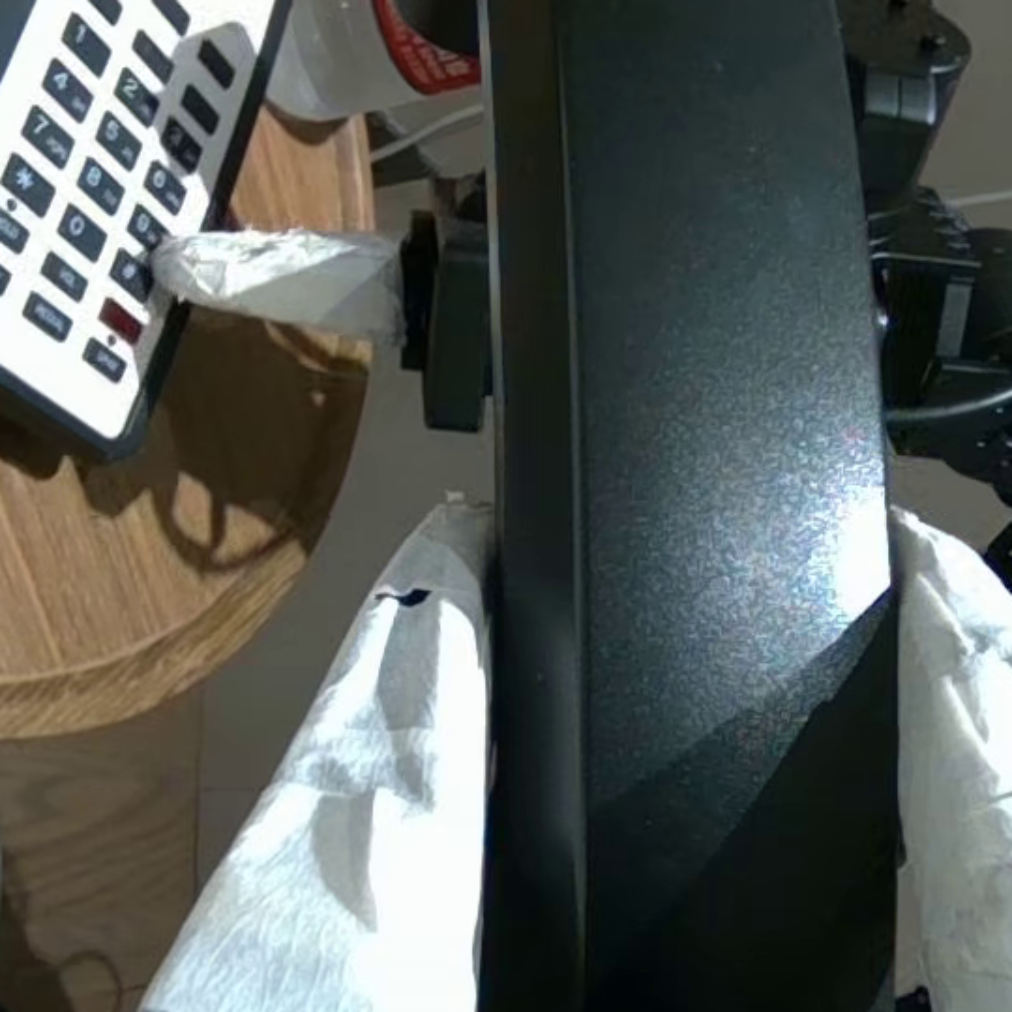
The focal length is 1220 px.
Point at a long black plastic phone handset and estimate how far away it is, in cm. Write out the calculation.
Pixel: (681, 480)
Endpoints: (500, 566), (889, 570)
Size in pixels = √((889 − 500)² + (570 − 566)²) = 389 px
Physical size ≈ 3.2 cm
Depth = focal length × physical size / size in pixels = 1220 × 3.2 / 389 = 10.0 cm
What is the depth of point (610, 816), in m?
0.095
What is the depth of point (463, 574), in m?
0.099
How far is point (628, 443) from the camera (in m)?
0.099
